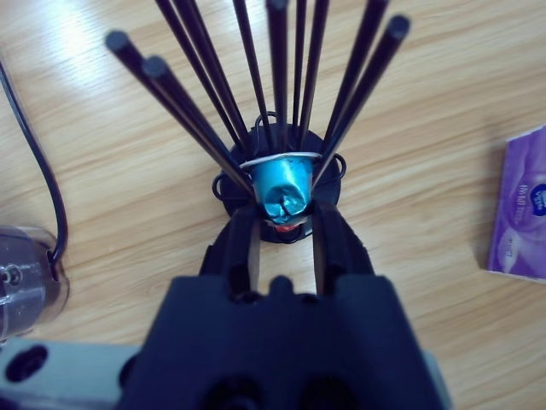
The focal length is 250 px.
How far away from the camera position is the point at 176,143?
0.241 metres

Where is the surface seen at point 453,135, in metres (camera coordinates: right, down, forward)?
(0.162, -0.076, 0.236)

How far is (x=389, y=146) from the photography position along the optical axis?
0.777ft

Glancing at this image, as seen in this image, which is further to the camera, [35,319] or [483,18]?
[483,18]

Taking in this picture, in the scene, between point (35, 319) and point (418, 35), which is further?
point (418, 35)

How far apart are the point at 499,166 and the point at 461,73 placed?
0.315 feet

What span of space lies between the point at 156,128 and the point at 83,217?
109 millimetres

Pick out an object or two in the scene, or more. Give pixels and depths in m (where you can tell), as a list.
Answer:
- purple box (520, 206): 0.199 m
- blue capsule (281, 190)
- black cable (45, 170)

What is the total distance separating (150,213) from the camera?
23.7cm

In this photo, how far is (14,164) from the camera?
0.797ft

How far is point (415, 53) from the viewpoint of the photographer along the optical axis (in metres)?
0.242

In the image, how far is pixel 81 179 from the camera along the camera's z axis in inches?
9.46

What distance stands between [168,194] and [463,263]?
278 mm

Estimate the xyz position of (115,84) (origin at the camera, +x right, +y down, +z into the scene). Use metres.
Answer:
(-0.161, -0.129, 0.246)

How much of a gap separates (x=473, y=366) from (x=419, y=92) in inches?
10.05

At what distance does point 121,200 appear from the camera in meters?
0.238

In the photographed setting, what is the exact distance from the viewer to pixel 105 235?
0.236m
